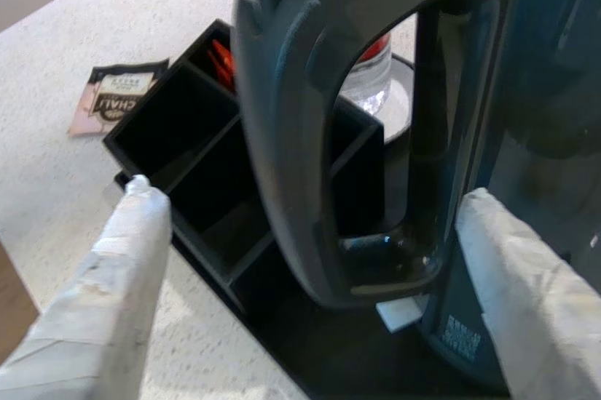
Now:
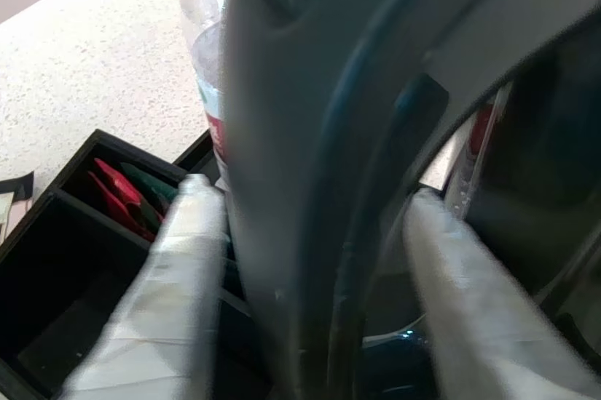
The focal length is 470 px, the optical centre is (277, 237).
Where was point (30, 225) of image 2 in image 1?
[160, 87]
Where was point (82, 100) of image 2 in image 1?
[213, 5]
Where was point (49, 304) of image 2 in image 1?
[169, 150]
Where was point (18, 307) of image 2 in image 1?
[149, 146]
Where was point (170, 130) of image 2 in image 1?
hidden
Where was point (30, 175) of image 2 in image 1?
[166, 61]
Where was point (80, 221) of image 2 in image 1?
[197, 88]
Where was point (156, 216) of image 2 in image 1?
hidden
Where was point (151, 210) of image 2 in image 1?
hidden
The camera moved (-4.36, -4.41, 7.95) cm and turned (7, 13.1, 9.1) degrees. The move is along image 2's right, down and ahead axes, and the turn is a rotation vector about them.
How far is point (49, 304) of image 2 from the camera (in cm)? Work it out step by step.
In image 1: (169, 150)
Lens distortion: small
With the camera's turn undone = (169, 150) rotated by (-7, -13.1, -9.1) degrees = (41, 232)
Disparity in y = 232 - 304 = -72 px
Pixels from centre = 232 - 237 = -5 px
Depth = (focal length * move down - pixels from centre * move ahead) / disparity = (470 * (-4.41) - (-5) * 7.95) / (-72) = (-2072.7 - (-39.75)) / (-72) = -2032.95 / (-72) = 28.2 cm
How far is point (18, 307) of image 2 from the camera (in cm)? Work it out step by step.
In image 1: (149, 146)
Lens distortion: small
With the camera's turn undone = (149, 146) rotated by (-7, -13.1, -9.1) degrees = (17, 231)
Disparity in y = 231 - 307 = -76 px
Pixels from centre = 231 - 237 = -6 px
Depth = (focal length * move down - pixels from centre * move ahead) / disparity = (470 * (-4.41) - (-6) * 7.95) / (-76) = (-2072.7 - (-47.7)) / (-76) = -2025 / (-76) = 26.6 cm
